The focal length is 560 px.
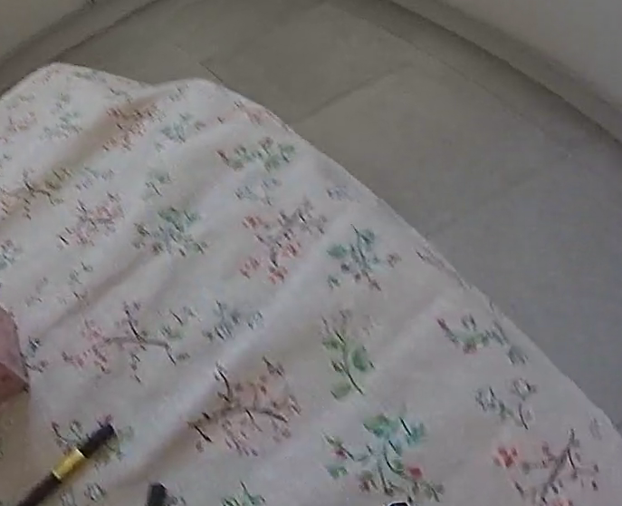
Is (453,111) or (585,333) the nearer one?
(585,333)

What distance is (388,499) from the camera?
0.741 feet

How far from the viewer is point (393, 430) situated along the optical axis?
24.6cm

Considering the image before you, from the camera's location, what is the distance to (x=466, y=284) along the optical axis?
30.0cm

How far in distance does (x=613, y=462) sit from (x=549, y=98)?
0.662 m

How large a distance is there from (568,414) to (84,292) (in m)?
0.291

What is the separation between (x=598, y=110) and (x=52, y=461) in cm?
75.4

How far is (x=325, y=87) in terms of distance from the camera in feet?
2.848

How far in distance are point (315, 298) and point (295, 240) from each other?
44mm

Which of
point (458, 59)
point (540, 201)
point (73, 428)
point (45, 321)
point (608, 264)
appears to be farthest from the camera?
point (458, 59)

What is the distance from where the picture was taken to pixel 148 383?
0.287 m

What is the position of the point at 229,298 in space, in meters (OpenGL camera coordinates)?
(-0.046, -0.026, -0.311)

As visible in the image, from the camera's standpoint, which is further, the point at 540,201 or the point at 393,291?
the point at 540,201

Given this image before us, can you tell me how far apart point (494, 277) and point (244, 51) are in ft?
2.114

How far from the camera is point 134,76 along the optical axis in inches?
41.18

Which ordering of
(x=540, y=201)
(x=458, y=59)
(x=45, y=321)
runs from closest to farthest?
(x=45, y=321) < (x=540, y=201) < (x=458, y=59)

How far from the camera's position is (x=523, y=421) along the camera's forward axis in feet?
0.772

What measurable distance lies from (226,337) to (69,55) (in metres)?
1.169

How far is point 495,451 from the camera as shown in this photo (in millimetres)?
229

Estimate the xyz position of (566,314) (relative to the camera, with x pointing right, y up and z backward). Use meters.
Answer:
(0.277, -0.050, -0.551)

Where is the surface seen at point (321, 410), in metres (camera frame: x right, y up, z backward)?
(0.007, -0.074, -0.261)

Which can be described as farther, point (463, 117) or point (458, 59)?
point (458, 59)

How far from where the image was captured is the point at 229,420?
0.266 m
